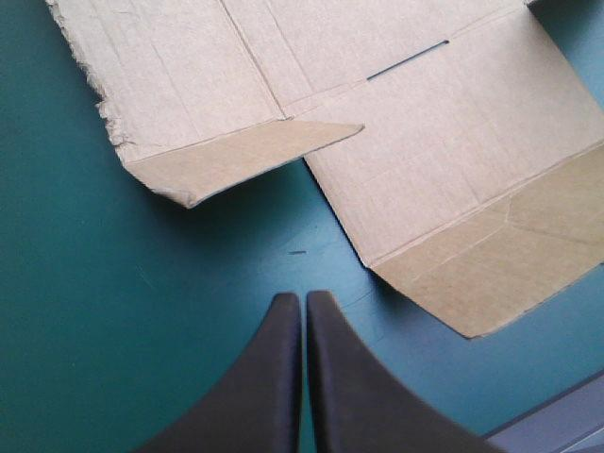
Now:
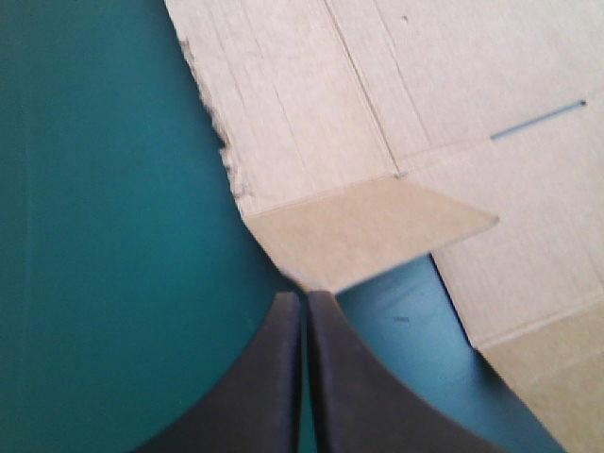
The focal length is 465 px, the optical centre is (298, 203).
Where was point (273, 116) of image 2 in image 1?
[154, 70]
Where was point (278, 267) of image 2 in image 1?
[152, 188]
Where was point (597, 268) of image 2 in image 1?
[471, 183]
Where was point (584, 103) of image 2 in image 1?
[447, 41]
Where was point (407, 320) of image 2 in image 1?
[303, 252]
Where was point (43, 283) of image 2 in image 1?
out of view
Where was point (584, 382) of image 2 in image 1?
[459, 271]
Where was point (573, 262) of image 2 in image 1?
[449, 181]
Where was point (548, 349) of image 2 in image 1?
[431, 256]
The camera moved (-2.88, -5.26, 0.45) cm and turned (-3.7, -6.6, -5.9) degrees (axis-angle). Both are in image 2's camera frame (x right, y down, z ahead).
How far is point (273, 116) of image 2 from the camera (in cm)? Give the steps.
Match in image 1: (154, 70)
Lens distortion: small
Corrected for the turn = (154, 70) rotated by (3.7, 6.6, 5.9) degrees = (224, 30)
Disparity in y = 30 - 116 = -86 px
Pixels from centre = 30 - 203 = -173 px
Depth = (focal length × move down - pixels from centre × move ahead) / disparity = (465 × (-5.26) - (-173) × 0.45) / (-86) = (-2445.9 - (-77.85)) / (-86) = -2368.05 / (-86) = 27.5 cm
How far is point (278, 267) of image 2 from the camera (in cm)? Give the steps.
Match in image 1: (152, 188)
Lens distortion: small
Corrected for the turn = (152, 188) rotated by (3.7, 6.6, 5.9) degrees = (212, 147)
Disparity in y = 147 - 267 = -120 px
Pixels from centre = 147 - 203 = -56 px
Depth = (focal length × move down - pixels from centre × move ahead) / disparity = (465 × (-5.26) - (-56) × 0.45) / (-120) = (-2445.9 - (-25.2)) / (-120) = -2420.7 / (-120) = 20.2 cm
